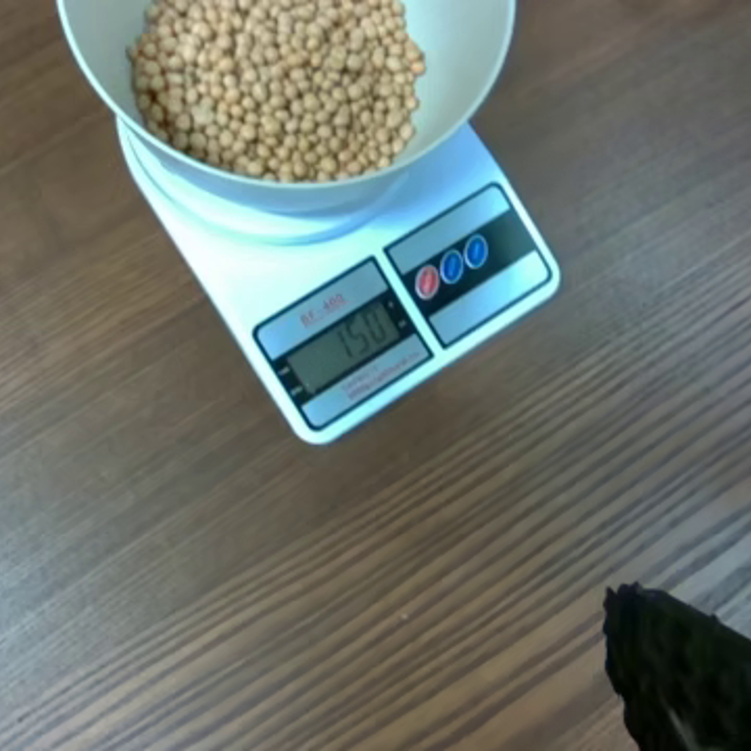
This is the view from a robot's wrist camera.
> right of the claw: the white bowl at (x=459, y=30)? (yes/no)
yes
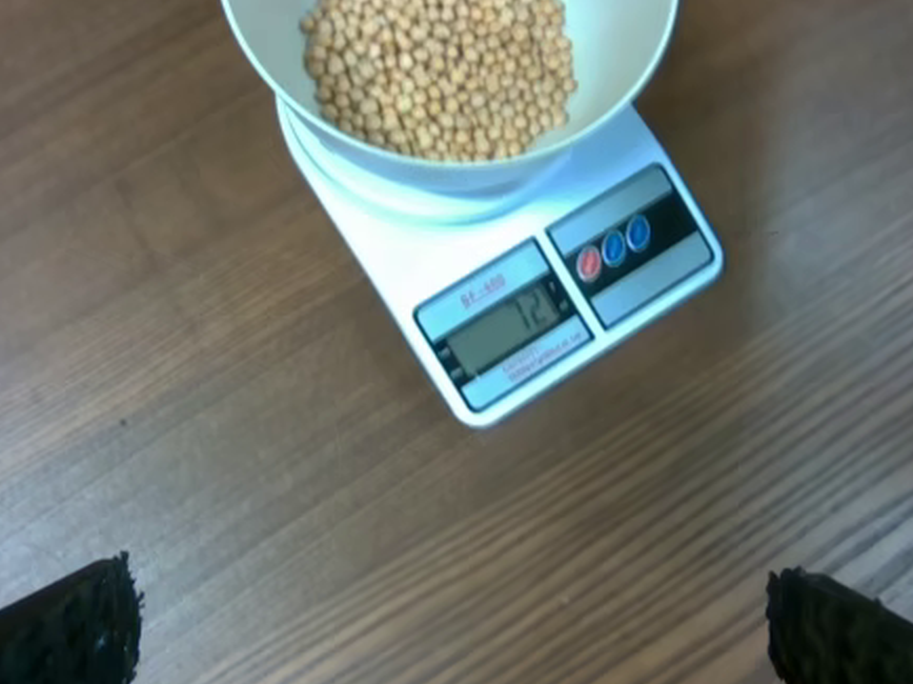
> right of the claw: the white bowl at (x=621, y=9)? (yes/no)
yes
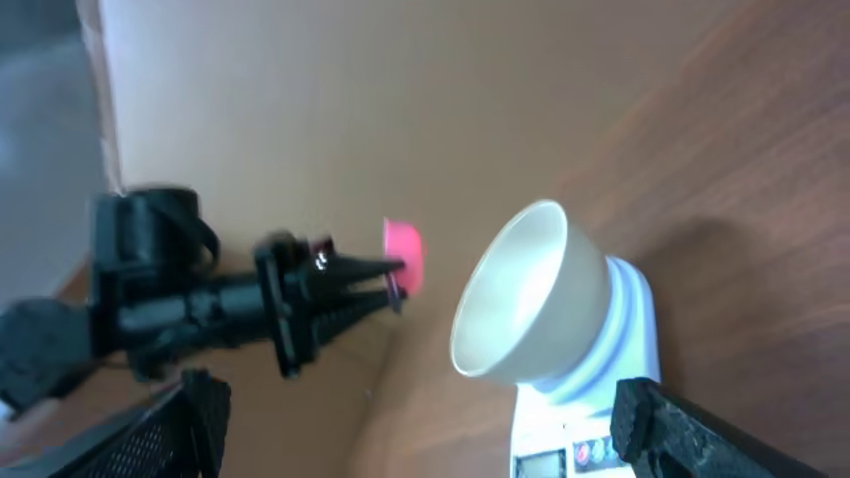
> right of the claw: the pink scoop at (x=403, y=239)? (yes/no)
no
